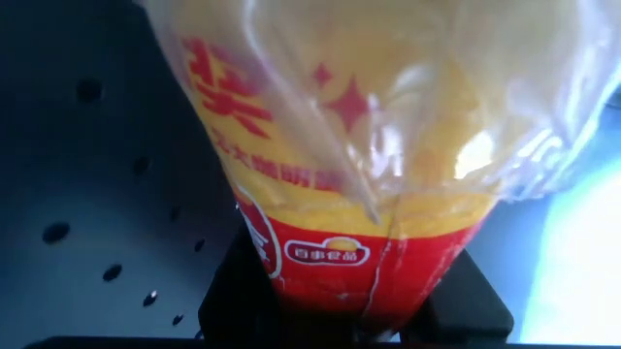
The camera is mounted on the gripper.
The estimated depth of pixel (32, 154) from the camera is 62 millimeters.
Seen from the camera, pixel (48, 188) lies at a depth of 67 millimeters.
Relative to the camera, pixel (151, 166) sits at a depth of 87 millimeters.
